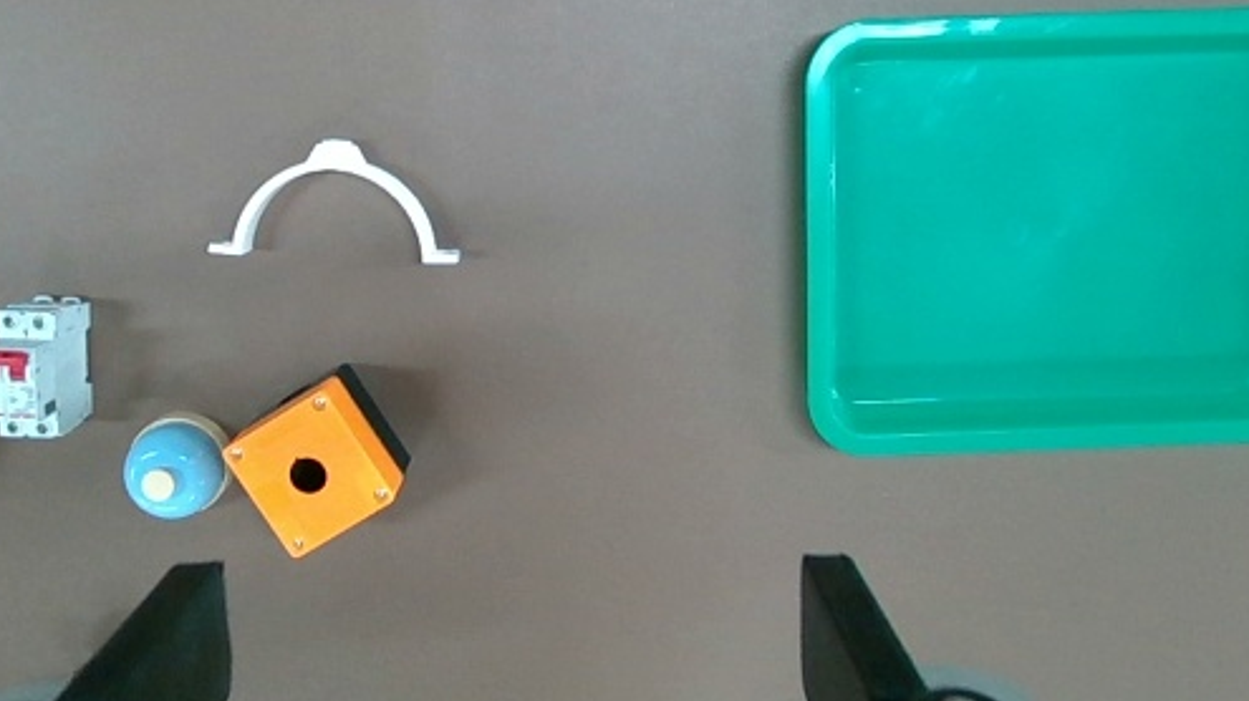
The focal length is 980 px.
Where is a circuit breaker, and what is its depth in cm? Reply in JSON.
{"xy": [31, 374], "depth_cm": 55.2}
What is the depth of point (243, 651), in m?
0.644
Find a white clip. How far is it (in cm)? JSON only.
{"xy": [334, 155], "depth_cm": 59.1}
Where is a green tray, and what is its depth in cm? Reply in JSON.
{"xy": [1086, 218], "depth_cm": 60.6}
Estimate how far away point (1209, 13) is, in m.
0.565
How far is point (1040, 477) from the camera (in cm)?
62.8
